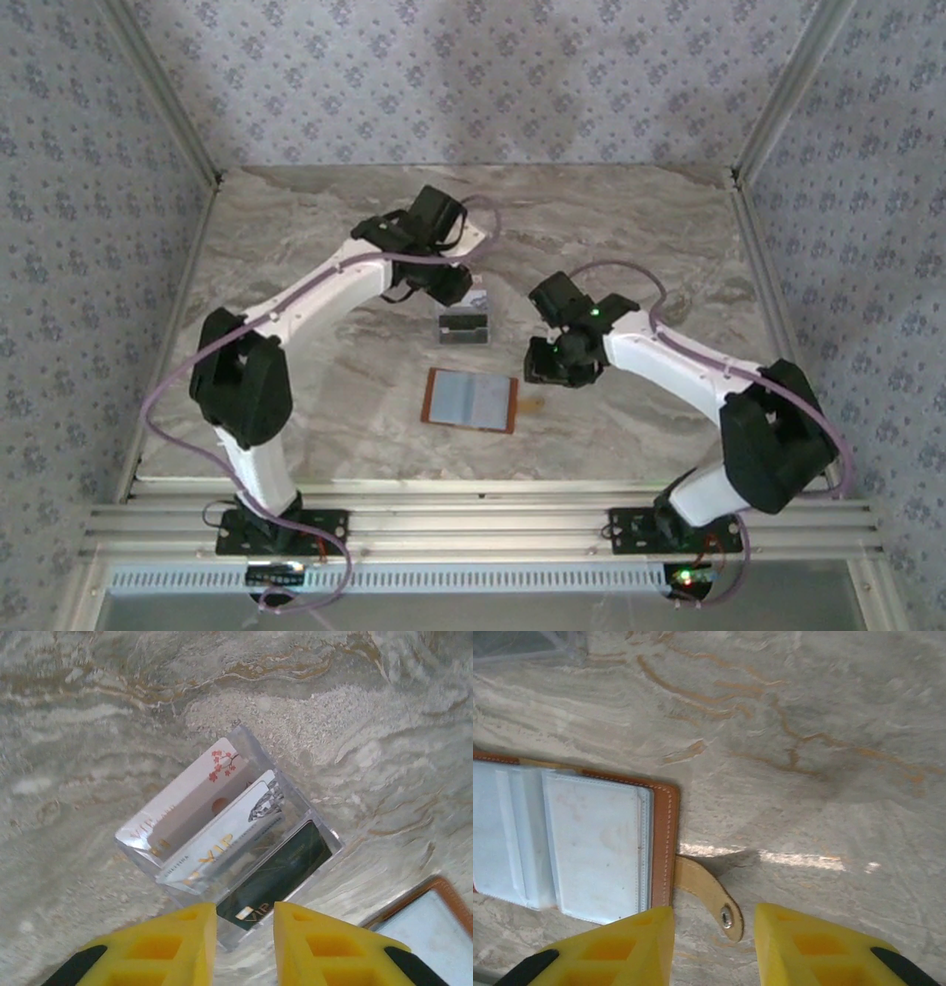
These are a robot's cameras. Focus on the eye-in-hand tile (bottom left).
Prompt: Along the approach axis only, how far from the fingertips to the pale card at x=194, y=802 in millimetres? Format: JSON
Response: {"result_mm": 92}

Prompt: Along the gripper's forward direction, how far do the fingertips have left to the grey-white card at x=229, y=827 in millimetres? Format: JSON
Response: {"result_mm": 86}

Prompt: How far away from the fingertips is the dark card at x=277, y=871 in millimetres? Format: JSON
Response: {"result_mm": 102}

